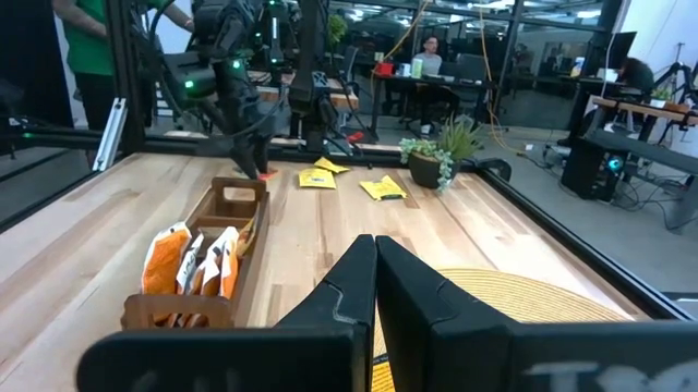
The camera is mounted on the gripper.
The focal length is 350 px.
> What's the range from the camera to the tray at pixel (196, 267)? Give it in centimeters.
26.8 centimeters
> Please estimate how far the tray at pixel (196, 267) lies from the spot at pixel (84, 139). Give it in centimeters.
63.3 centimeters
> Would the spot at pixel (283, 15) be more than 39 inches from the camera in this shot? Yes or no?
no
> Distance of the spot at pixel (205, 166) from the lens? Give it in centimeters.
68.3 centimeters
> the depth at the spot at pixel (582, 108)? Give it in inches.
144.0 inches
